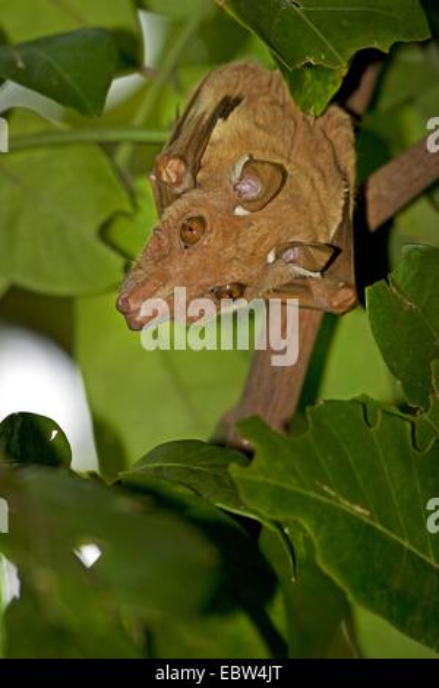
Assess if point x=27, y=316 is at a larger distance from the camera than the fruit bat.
yep
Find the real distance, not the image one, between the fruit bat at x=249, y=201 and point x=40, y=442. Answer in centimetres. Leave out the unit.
13
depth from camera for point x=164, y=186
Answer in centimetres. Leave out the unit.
72
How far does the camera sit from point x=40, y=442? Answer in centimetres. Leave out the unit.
71
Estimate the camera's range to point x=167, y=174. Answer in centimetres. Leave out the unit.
71
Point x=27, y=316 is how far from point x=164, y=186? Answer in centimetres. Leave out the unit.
33
